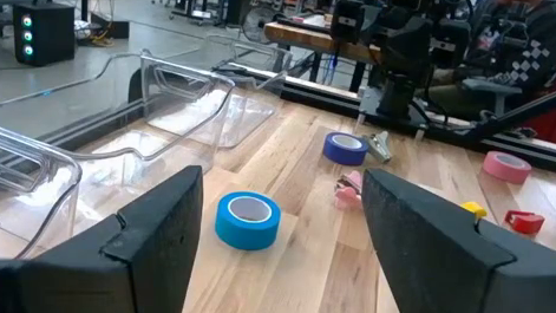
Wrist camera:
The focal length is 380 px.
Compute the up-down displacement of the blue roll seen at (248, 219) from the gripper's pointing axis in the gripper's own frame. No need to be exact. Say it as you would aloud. Fifteen centimetres down.
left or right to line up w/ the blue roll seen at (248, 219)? Left.
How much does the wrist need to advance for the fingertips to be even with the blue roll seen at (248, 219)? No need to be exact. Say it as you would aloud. Twenty-two centimetres.
